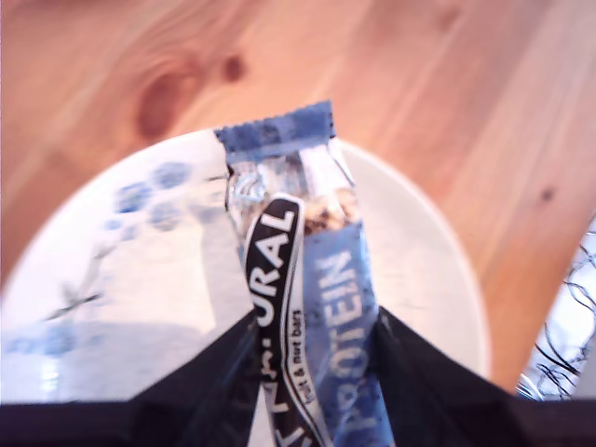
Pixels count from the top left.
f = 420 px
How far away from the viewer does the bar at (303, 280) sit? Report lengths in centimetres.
12.5 centimetres
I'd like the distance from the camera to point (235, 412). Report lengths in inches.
3.8 inches
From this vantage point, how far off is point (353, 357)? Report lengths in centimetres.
12.3 centimetres
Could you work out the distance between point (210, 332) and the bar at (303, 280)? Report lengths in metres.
0.083 metres
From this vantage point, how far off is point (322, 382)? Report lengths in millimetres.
122 millimetres
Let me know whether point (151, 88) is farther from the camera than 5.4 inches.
Yep
